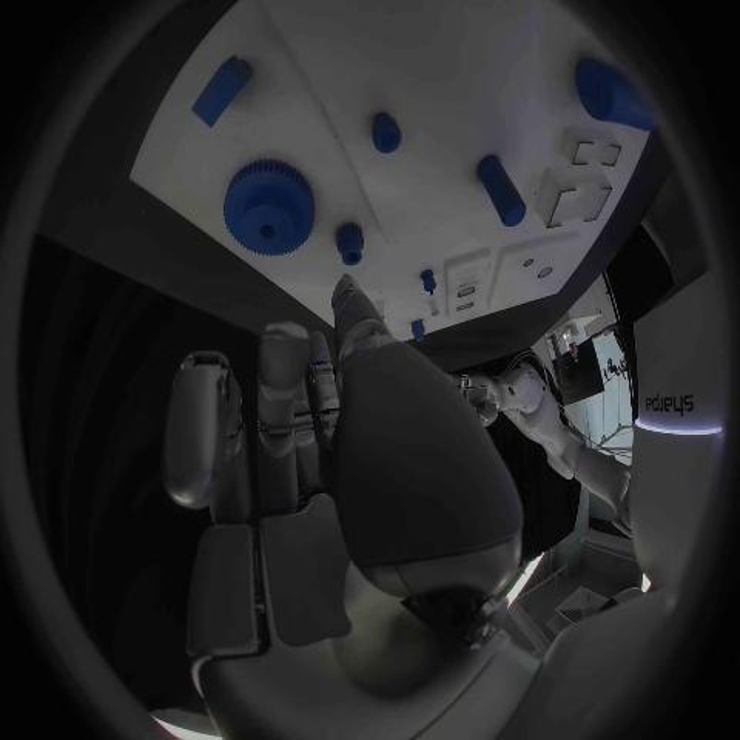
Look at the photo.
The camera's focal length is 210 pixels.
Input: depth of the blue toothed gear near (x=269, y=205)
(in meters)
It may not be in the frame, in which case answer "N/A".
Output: 0.097 m
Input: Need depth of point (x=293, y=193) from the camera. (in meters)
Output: 0.102 m
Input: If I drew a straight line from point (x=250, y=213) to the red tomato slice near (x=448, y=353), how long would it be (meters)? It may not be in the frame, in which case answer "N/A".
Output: N/A
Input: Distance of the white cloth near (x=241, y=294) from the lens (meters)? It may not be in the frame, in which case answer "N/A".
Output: N/A
